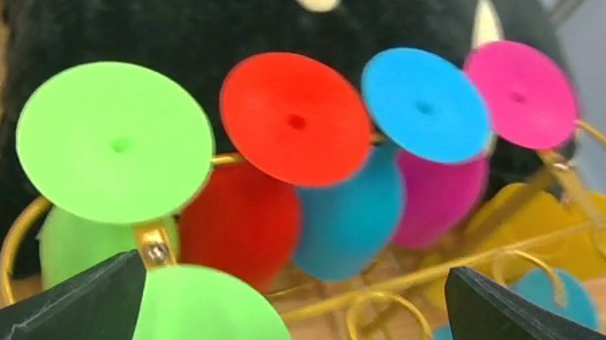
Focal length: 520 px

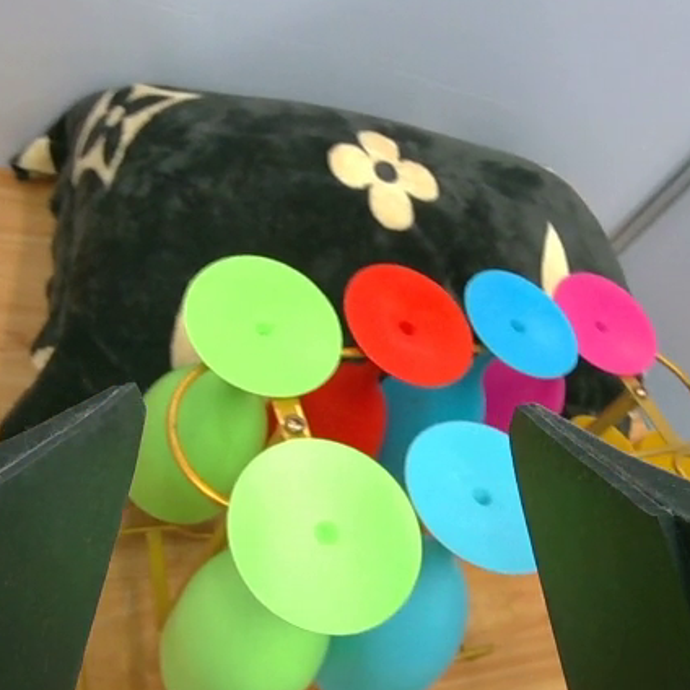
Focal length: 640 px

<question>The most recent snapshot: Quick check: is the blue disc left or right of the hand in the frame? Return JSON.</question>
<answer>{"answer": "right"}</answer>
